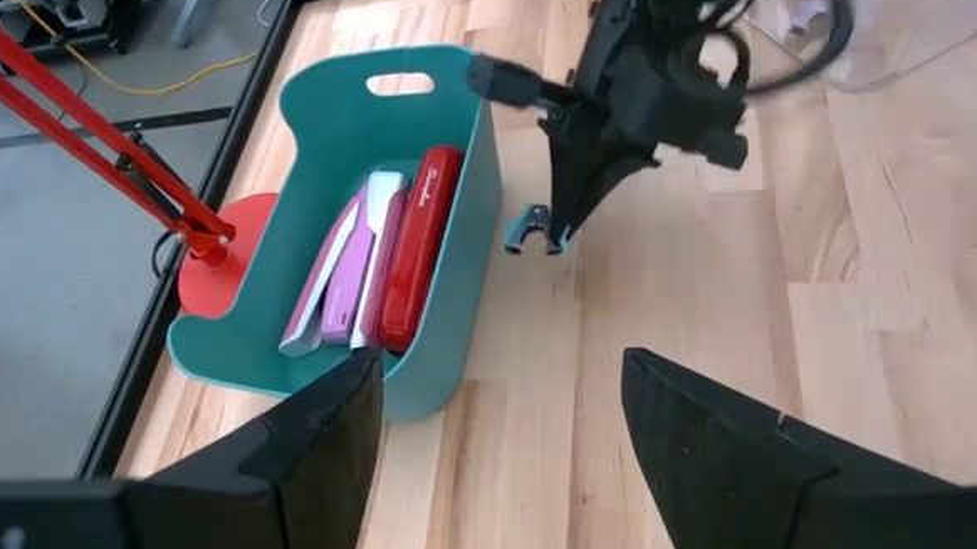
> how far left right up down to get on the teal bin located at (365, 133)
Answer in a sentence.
The horizontal and vertical correction to target the teal bin is 9.5 cm left and 1.5 cm up.
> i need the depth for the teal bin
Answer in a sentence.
Looking through the camera, the teal bin is about 48.6 cm away.
